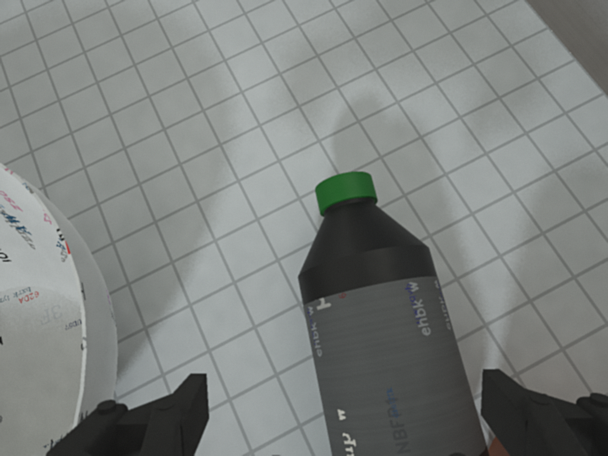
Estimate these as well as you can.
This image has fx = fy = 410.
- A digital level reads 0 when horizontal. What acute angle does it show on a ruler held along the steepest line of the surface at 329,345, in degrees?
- about 47°
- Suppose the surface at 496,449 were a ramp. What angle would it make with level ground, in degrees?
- about 85°
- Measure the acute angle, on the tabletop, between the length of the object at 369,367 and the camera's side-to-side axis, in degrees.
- about 79°
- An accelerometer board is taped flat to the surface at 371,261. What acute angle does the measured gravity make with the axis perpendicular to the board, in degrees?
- about 2°
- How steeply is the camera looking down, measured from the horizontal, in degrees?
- about 74°
